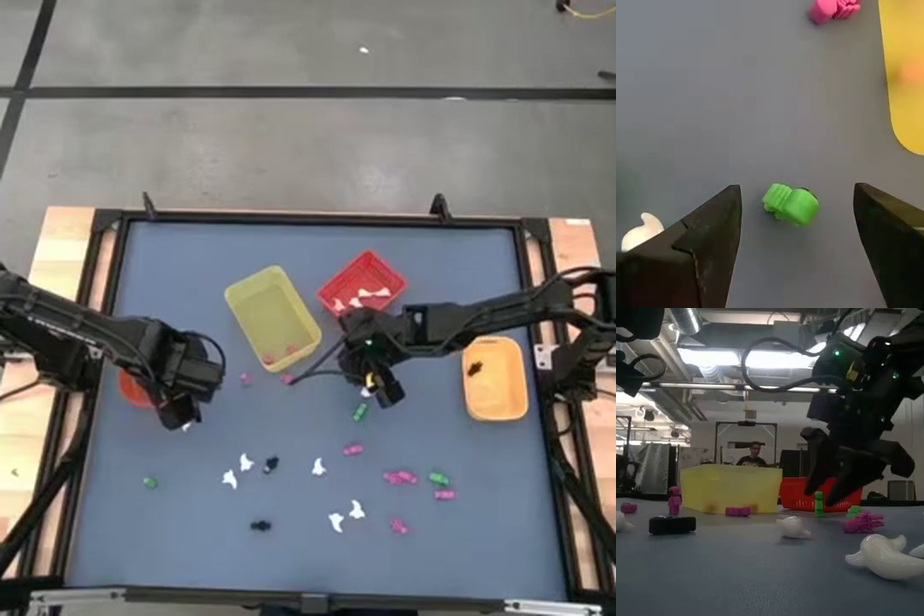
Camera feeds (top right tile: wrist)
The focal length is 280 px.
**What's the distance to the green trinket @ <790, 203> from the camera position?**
10.2 cm

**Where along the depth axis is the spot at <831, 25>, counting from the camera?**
15.2 cm

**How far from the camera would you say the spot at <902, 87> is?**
14.3 cm

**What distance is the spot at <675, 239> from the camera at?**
6.5 cm

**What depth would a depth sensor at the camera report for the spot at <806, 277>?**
13.1 cm

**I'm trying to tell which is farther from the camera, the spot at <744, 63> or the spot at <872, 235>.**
the spot at <744, 63>

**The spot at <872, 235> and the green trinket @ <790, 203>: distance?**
2.9 cm

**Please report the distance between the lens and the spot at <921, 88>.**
13.0 cm

